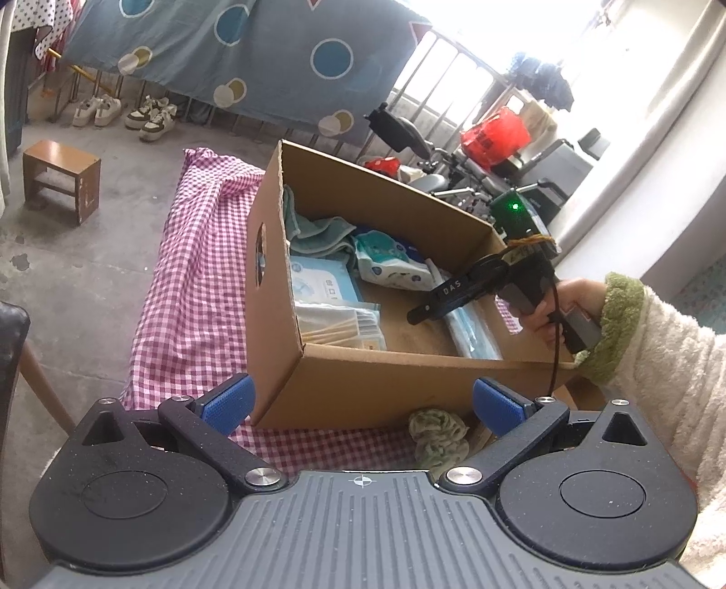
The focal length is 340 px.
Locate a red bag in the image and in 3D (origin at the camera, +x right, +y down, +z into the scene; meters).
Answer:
[495,136], at (0.571, -0.711, 1.287)

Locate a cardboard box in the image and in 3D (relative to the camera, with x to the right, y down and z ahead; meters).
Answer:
(363,385), at (-0.001, 0.056, 0.217)

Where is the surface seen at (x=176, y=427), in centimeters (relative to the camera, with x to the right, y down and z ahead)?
(-4.9, 3.3, 7.4)

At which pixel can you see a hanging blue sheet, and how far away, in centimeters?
(236, 55), 118.3 centimeters

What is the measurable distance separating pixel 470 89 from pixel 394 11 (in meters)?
0.627

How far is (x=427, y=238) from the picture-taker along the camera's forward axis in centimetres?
50.0

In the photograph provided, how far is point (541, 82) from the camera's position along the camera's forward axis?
1.179 metres

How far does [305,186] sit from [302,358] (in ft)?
0.903

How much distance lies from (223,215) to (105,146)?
1204 millimetres

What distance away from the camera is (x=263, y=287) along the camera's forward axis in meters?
0.255

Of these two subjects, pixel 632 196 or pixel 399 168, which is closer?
pixel 632 196

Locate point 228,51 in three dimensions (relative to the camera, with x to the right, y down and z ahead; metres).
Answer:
(-0.624, -1.133, 1.157)

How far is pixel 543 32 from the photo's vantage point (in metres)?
1.384

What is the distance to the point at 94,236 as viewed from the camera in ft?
2.442

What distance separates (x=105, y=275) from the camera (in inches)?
27.54

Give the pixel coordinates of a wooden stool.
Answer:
(61,179)

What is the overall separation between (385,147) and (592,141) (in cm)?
117.1

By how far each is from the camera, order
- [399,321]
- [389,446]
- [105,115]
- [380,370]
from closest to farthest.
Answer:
[380,370] → [389,446] → [399,321] → [105,115]

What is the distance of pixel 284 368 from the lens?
0.186 metres

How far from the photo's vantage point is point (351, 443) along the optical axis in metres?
0.276

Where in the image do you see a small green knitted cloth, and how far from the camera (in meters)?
(438,437), 0.264 meters

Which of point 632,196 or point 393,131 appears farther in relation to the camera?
point 393,131

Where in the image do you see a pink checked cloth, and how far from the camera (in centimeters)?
(195, 308), 28.0 centimeters
